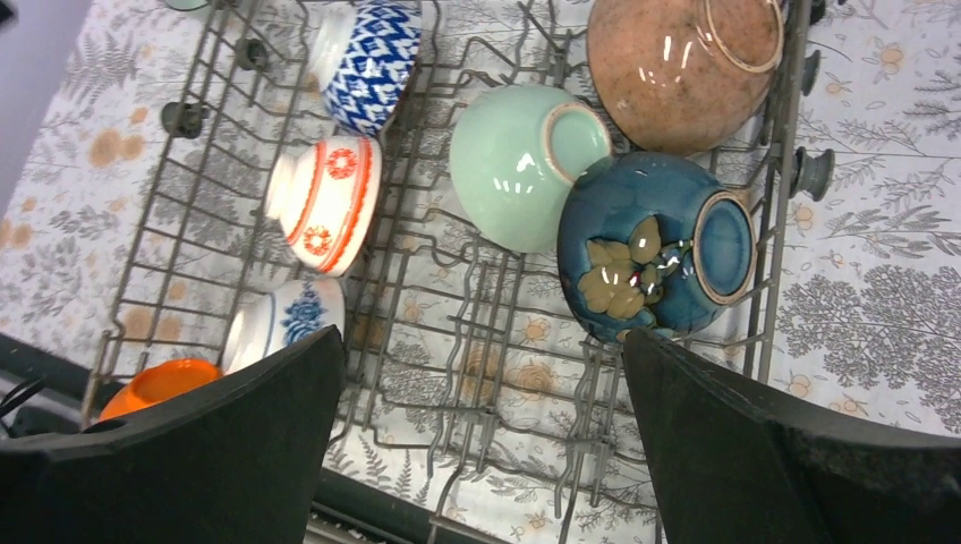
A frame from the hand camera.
How far forward of the tool tip is the glossy pale green bowl seen at (532, 136), along the tool axis? Use cm. A rough figure will do.
Answer:
17 cm
Which way should the end effector shift to line up with the glossy pale green bowl seen at (532, 136), left or right?
Answer:
Right
what sideways move puts the gripper in line with the dark blue bowl seen at (641, 186)? Use cm. A rough figure will do.
Answer:
8 cm right
What's the along-axis gap between the gripper tips and the dark blue bowl seen at (641, 186)? Use cm. A rough figure will do.
Answer:
12 cm
